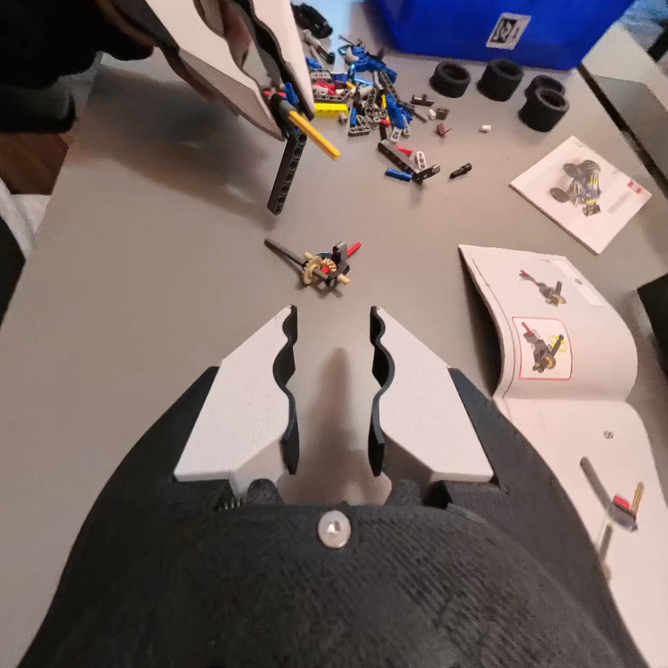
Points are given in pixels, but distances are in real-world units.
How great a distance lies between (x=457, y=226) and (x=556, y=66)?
0.364 metres

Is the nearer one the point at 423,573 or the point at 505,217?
the point at 423,573

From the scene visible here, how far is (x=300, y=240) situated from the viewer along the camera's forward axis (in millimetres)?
215

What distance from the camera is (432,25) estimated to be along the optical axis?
322 millimetres

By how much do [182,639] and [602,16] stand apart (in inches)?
24.53

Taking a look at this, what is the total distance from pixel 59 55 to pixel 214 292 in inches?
8.89

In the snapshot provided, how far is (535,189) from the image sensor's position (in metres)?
0.280

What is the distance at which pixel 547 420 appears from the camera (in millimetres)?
185

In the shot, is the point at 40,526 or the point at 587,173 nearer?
the point at 40,526

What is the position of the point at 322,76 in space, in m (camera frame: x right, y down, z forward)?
(-0.012, -0.263, 0.287)

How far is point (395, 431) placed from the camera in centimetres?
7.2

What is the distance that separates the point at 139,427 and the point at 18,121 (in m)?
0.343

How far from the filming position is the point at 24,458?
0.139 m

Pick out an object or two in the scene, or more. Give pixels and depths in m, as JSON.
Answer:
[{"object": "leaflet", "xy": [578, 195], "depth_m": 0.285}, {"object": "gear assembly", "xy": [325, 269], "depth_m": 0.194}, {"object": "black beam", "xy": [287, 173], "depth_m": 0.177}, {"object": "yellow axle", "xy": [314, 135], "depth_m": 0.147}, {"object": "open instruction booklet", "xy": [560, 325], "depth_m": 0.194}, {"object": "blue bin", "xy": [470, 29], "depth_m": 0.331}]

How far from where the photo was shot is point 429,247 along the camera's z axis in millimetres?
232

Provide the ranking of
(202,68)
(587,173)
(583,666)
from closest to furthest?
(583,666) < (202,68) < (587,173)

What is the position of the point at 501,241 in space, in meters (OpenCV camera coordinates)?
(0.148, -0.082, 0.247)

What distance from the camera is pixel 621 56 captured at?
1.445ft
